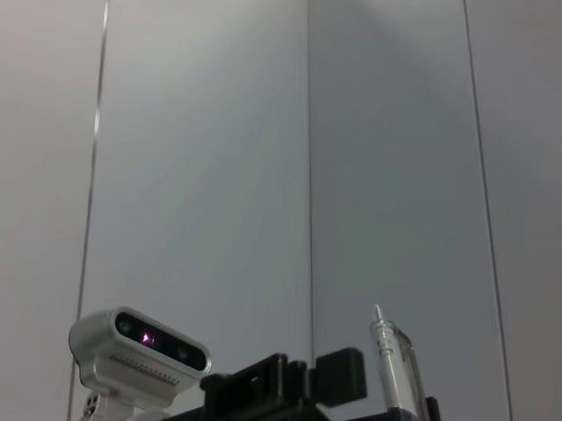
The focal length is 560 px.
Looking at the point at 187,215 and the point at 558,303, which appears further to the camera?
the point at 187,215

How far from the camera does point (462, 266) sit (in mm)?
630

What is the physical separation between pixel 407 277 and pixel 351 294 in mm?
131

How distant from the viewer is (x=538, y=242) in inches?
21.48

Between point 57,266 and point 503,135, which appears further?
point 57,266

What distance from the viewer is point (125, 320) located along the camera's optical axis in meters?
0.23

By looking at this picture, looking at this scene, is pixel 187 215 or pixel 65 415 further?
pixel 187 215

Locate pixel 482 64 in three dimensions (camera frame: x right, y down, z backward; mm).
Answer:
(231, -169, -646)

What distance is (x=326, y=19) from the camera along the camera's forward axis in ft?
3.33

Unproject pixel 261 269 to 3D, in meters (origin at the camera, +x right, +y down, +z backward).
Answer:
(-0.031, 0.096, -0.904)

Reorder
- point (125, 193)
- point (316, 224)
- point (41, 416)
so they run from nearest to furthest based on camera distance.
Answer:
point (41, 416)
point (125, 193)
point (316, 224)

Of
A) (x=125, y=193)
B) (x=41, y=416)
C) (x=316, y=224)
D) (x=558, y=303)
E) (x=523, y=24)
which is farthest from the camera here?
(x=316, y=224)

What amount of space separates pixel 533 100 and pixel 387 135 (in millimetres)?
249

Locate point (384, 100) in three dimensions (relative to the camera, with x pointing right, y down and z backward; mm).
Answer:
(150, -160, -814)

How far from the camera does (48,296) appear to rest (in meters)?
0.74

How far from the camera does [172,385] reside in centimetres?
25.2

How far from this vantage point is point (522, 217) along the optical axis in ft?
1.86

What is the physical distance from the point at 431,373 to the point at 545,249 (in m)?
0.21

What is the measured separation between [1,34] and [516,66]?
0.67 m

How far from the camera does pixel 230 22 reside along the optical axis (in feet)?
3.22

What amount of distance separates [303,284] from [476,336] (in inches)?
14.87

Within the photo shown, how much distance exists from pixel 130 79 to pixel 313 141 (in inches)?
12.94

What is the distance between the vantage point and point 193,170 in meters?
0.88
